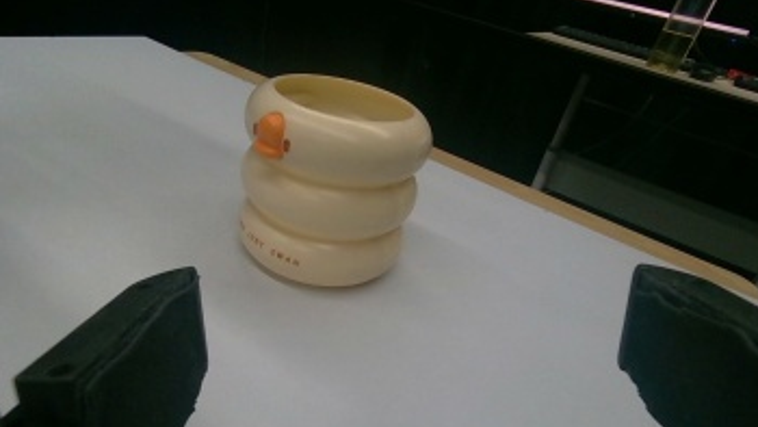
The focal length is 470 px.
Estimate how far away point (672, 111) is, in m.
1.49
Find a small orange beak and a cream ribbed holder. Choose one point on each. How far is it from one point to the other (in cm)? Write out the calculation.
Small orange beak: pixel (271, 144), depth ≈ 22.6 cm
Cream ribbed holder: pixel (343, 139), depth ≈ 22.2 cm
Offset in the image plane ≈ 3.5 cm
Depth offset = 22.6 - 22.2 = 0.4 cm
Total distance = sqrt(offset in the image plane^2 + depth offset^2) = sqrt(3.5^2 + 0.4^2) = 3.5 cm
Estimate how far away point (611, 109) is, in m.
1.55
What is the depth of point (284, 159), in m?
0.23
